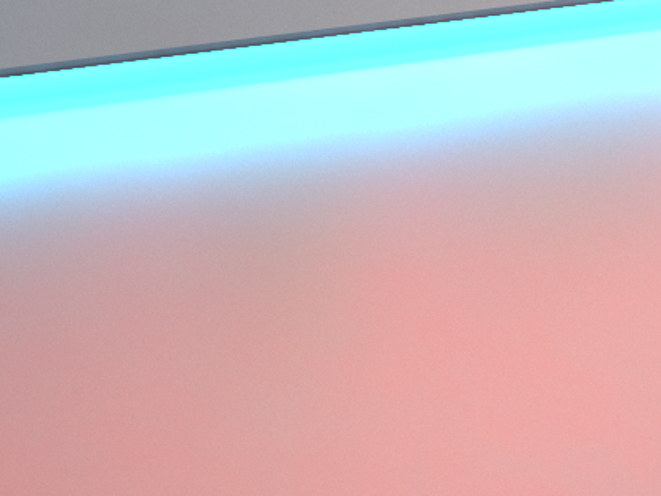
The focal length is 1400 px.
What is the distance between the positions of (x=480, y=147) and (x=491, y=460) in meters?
0.83

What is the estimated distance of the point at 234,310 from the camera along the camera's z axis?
1952 mm

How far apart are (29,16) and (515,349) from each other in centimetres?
105

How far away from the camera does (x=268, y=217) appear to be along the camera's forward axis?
7.13ft

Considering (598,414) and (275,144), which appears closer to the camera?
(598,414)

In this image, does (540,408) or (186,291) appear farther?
(186,291)

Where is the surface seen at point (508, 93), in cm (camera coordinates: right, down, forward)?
(33, -28, 256)

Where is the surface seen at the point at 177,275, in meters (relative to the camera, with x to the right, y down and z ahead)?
(-0.22, 0.04, 2.03)

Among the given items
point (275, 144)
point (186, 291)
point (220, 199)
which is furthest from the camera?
point (275, 144)

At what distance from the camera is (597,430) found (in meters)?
1.71

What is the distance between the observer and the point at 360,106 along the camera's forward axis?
8.25 ft

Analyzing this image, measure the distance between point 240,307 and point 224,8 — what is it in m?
0.73

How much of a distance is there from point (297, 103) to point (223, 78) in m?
0.18

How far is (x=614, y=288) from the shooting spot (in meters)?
1.99

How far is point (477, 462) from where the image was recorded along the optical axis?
1667mm

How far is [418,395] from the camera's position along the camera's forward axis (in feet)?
5.84

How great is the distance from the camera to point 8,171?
2.31 m

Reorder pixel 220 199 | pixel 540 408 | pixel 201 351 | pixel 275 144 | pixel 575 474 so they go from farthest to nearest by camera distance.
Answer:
pixel 275 144 → pixel 220 199 → pixel 201 351 → pixel 540 408 → pixel 575 474

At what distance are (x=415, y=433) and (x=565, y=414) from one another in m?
0.19

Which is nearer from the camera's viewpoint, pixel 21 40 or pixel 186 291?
pixel 186 291

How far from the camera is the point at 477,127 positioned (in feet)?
8.02

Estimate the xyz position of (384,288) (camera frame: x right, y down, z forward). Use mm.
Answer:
(77, 57, 1997)

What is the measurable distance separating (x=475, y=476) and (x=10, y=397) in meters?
0.59
